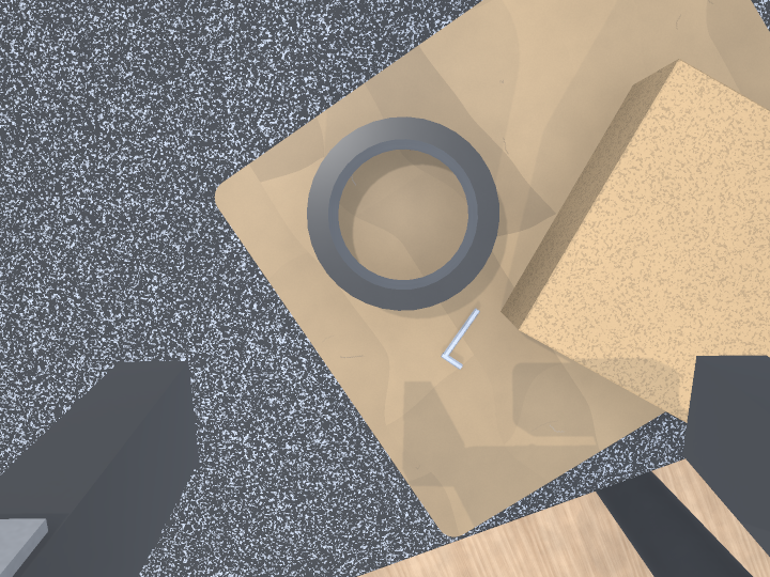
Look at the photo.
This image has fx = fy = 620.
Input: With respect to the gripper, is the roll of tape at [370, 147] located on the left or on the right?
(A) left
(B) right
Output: A
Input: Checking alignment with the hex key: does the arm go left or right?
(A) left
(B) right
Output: B
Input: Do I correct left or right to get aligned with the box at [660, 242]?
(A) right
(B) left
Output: A
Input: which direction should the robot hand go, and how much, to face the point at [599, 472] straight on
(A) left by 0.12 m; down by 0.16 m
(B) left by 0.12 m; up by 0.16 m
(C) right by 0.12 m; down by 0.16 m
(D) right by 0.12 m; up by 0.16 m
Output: C
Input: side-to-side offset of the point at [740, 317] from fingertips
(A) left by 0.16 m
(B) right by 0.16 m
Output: B
